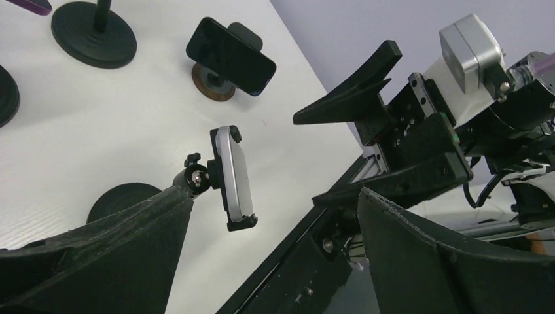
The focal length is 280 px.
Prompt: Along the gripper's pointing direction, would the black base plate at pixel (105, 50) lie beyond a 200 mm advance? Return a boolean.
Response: True

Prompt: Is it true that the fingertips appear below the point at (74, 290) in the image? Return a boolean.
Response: False.

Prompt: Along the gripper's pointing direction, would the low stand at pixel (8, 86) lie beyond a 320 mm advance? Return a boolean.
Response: False

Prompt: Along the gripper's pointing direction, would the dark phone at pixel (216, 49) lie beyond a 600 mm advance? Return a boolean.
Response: False

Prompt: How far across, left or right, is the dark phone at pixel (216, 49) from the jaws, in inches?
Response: Probably 4.3 in to the left.

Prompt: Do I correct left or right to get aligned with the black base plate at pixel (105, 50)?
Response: left

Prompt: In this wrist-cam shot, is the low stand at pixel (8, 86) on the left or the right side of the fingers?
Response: The answer is left.

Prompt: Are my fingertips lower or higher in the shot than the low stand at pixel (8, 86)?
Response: The fingertips are lower in the shot.

